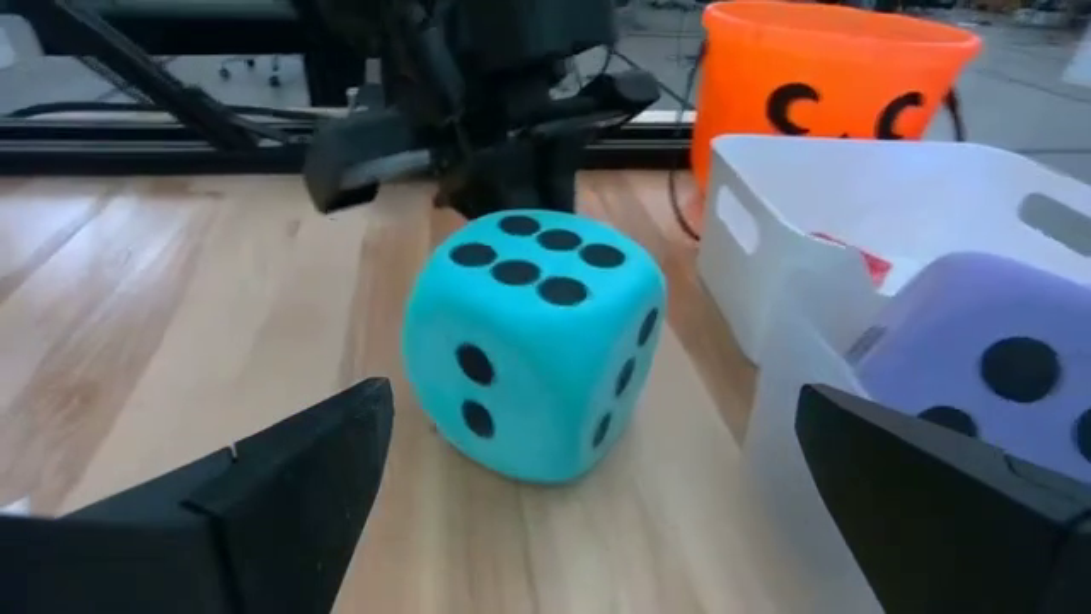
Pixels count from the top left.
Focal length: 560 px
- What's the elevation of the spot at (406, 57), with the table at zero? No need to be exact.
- Its height is 0.13 m.
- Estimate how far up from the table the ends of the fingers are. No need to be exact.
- The tips are 0.11 m up.
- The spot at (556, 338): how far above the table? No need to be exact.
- It's 0.08 m up.
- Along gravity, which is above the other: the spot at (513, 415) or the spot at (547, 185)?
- The spot at (547, 185) is higher.
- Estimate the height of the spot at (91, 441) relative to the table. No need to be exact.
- It's 0.00 m up.
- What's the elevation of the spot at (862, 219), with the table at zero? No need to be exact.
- It's 0.03 m up.
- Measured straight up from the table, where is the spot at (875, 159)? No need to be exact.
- It's 0.07 m up.
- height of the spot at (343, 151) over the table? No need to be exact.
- Its height is 0.11 m.
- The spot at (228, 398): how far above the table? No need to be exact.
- Its height is 0.00 m.
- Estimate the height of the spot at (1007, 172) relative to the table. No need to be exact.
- Its height is 0.07 m.
